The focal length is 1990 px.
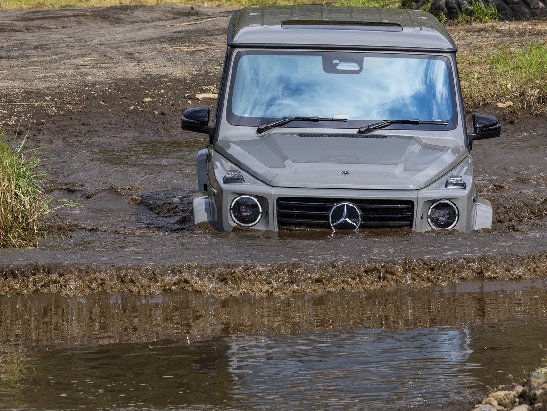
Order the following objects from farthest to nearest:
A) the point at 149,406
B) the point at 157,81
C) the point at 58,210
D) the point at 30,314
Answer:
the point at 157,81
the point at 58,210
the point at 30,314
the point at 149,406

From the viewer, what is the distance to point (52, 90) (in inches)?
1124

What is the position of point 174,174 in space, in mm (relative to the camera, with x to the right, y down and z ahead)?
(-1038, -323, 20851)

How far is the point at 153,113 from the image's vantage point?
27.3 m

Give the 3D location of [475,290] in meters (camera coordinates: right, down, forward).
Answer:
(1.11, 0.47, 11.03)

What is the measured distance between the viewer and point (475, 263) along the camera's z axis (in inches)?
442

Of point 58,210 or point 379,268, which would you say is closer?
point 379,268

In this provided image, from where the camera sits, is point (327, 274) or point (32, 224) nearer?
point (327, 274)

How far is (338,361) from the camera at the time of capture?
8661 mm

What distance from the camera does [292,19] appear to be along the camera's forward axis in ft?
44.9

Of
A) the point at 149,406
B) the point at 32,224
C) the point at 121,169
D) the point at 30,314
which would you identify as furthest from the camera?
the point at 121,169

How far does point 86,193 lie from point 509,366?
434 inches

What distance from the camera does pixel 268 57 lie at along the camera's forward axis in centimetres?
1306

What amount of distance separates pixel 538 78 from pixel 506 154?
4616mm

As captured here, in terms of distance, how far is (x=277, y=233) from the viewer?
11.6 metres

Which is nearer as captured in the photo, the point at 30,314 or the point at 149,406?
the point at 149,406

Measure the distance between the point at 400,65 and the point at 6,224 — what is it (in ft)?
10.00

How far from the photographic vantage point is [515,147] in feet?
75.3

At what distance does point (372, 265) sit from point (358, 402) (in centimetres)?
355

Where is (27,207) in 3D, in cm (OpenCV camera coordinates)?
(-175, 2, 1420)

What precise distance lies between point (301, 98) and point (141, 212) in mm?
5110

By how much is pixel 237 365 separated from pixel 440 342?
1114mm

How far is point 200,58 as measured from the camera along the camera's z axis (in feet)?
109
